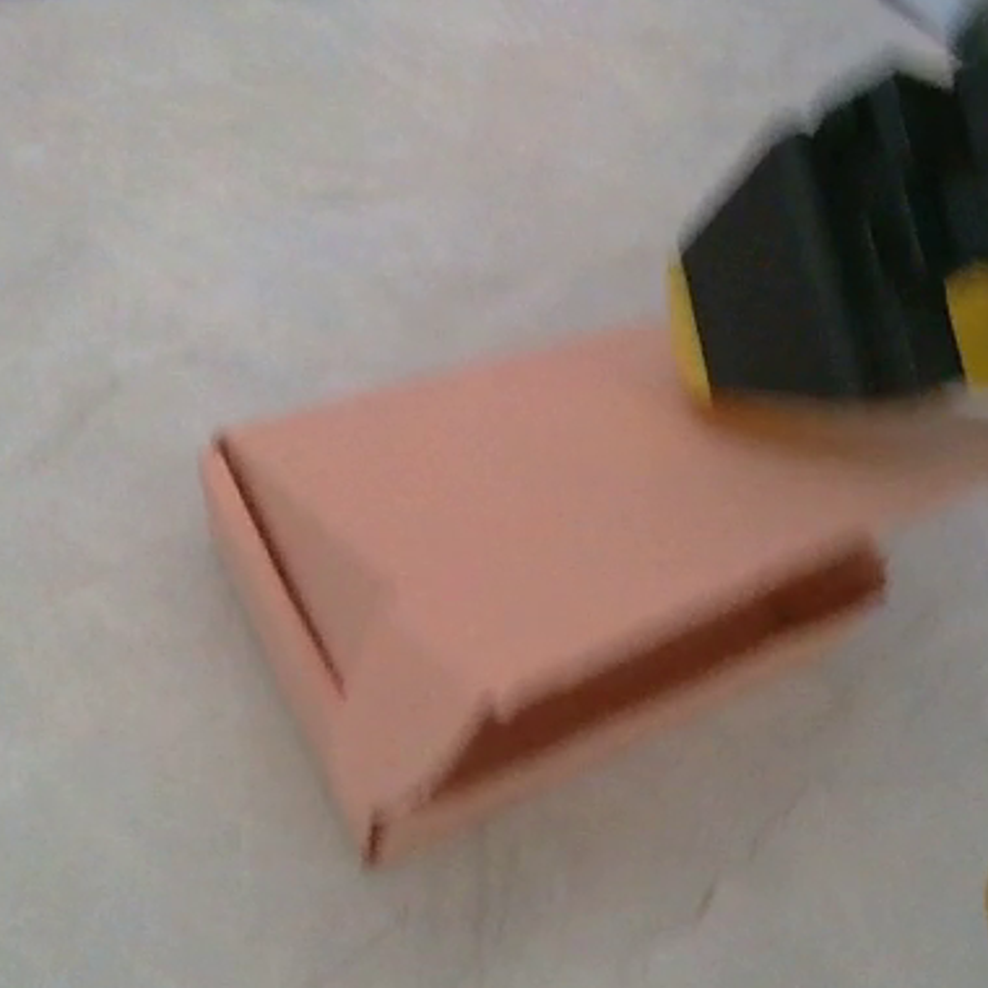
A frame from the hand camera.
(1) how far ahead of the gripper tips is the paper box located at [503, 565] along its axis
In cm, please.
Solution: About 9.4cm
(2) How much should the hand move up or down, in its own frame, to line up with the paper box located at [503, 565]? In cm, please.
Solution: Down: 2.4cm
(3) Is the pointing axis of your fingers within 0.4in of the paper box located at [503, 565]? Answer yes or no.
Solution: No
